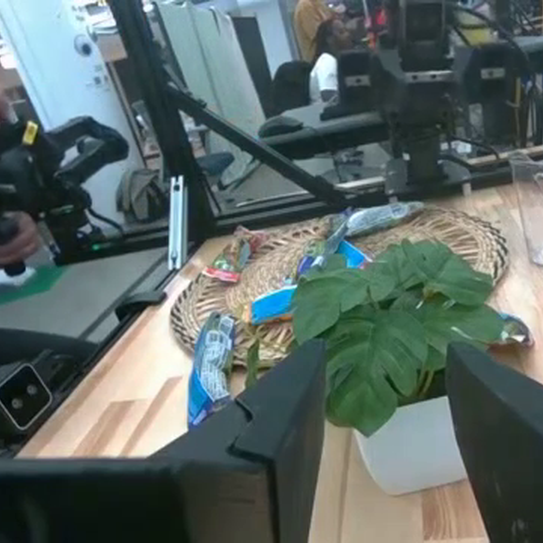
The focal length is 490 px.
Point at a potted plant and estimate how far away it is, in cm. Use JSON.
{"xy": [388, 309], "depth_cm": 21.5}
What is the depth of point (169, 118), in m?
0.733
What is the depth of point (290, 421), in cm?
6.8
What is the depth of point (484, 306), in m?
0.227
